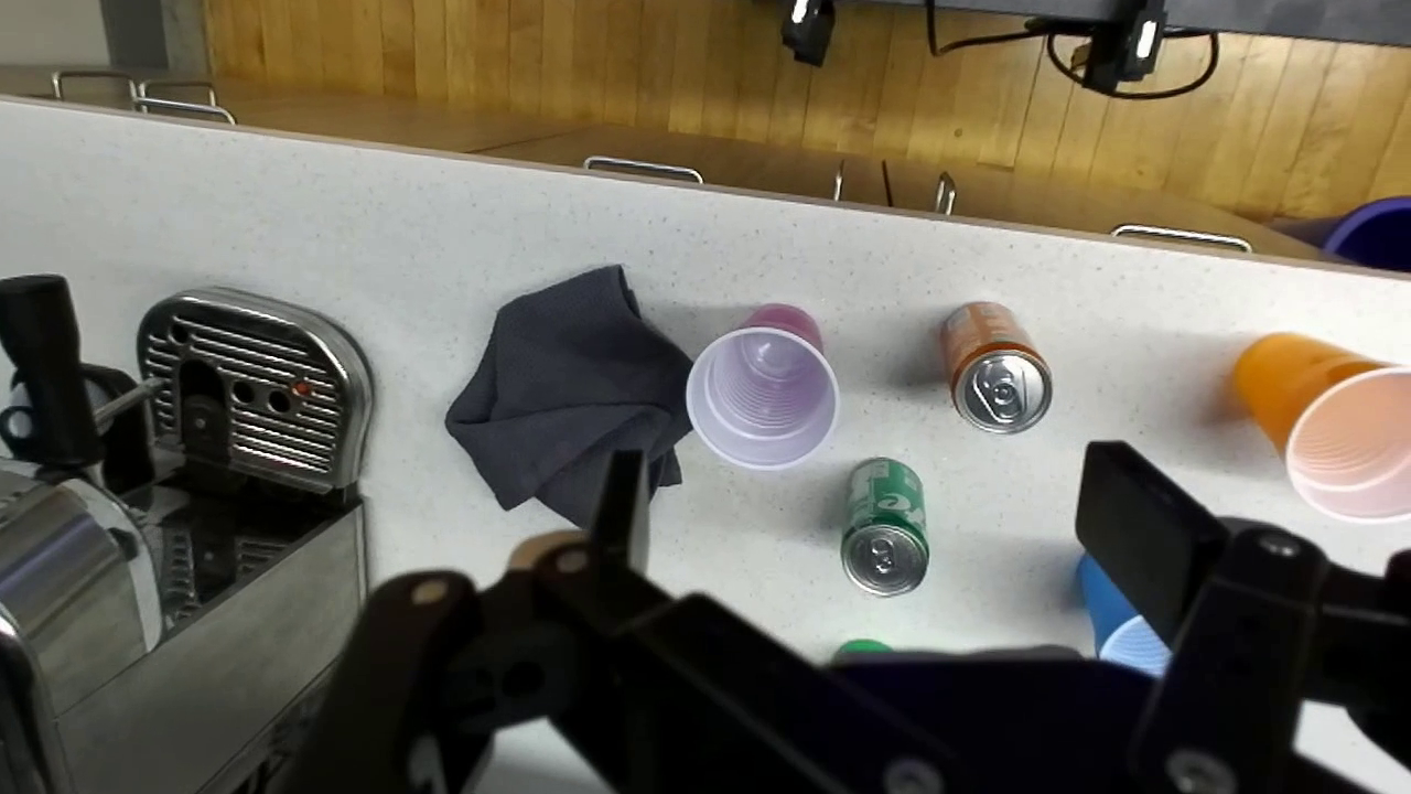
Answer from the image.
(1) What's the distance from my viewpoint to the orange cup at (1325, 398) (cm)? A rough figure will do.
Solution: 45 cm
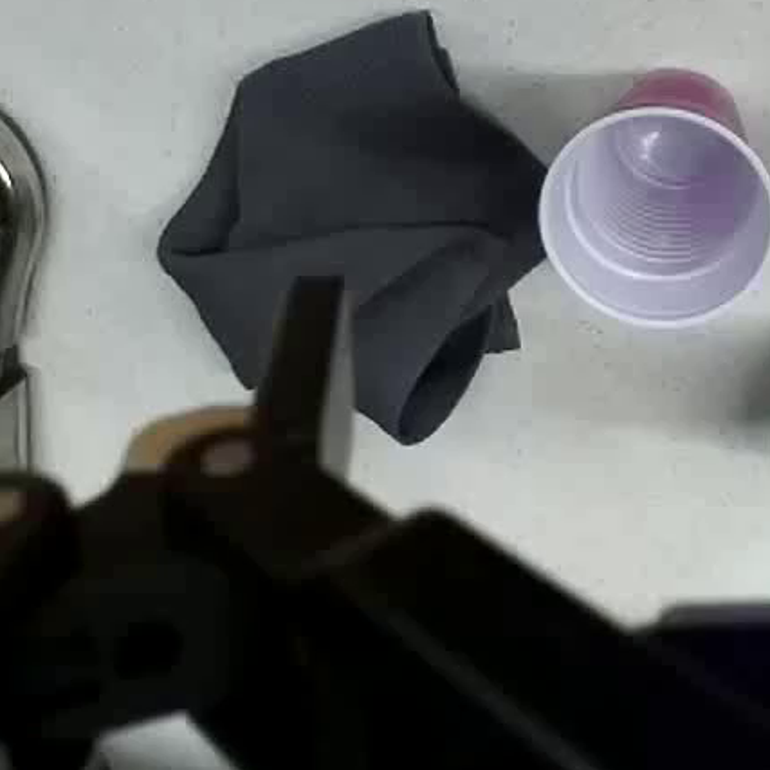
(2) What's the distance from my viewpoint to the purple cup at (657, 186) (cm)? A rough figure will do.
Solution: 57 cm
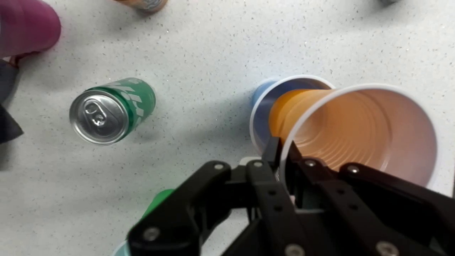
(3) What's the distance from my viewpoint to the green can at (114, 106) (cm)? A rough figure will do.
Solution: 24 cm
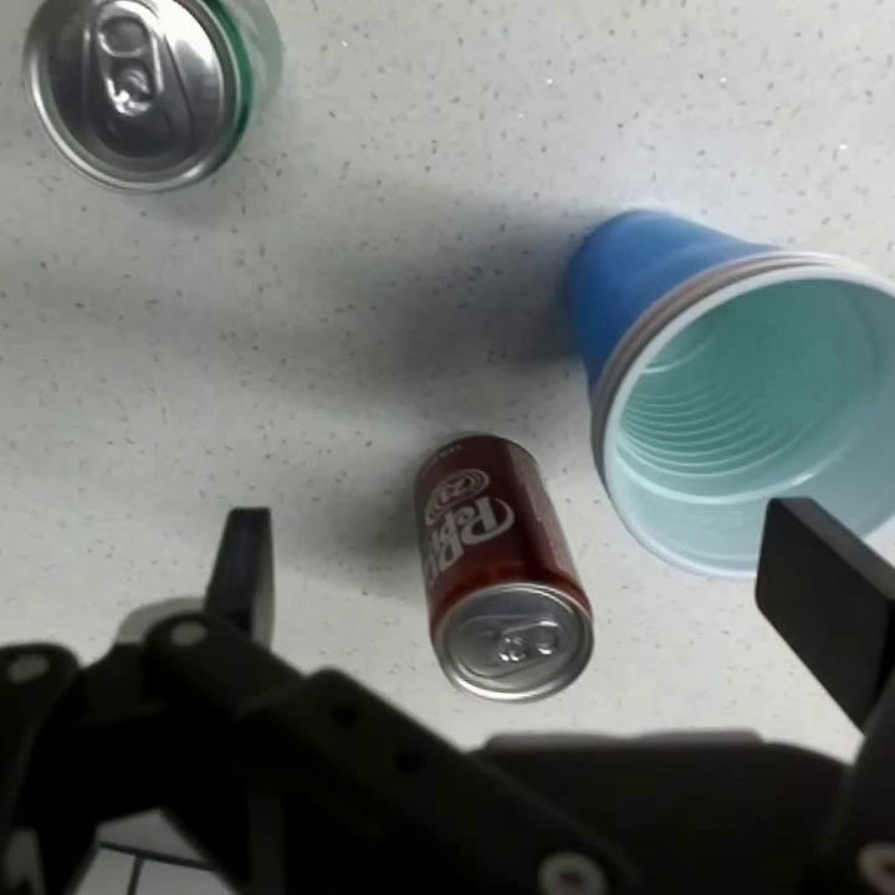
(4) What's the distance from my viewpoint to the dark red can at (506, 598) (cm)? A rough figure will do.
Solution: 31 cm
